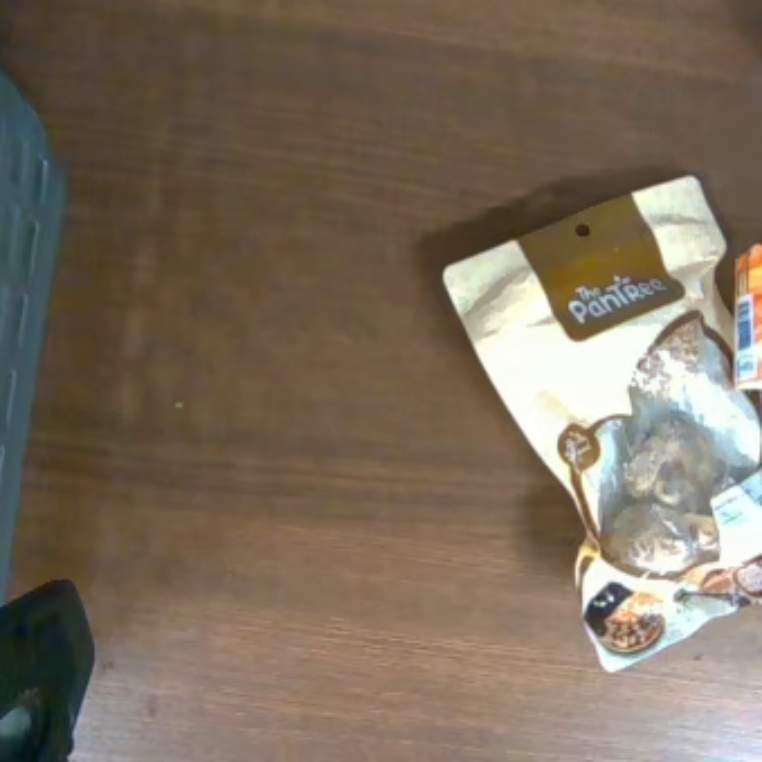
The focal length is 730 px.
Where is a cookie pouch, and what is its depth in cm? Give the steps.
Position in the image: (590, 302)
Edge pixels: (566, 218), (728, 613)
Span in pixels = sqrt((728 - 566)^2 + (613 - 218)^2) = 427 px
Physical span: about 21.7 cm
Depth = focal length * physical span / span in pixels = 730 * 21.7 / 427 = 37.1 cm
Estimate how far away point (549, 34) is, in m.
0.420
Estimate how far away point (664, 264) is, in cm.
38.3
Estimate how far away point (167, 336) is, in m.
0.395
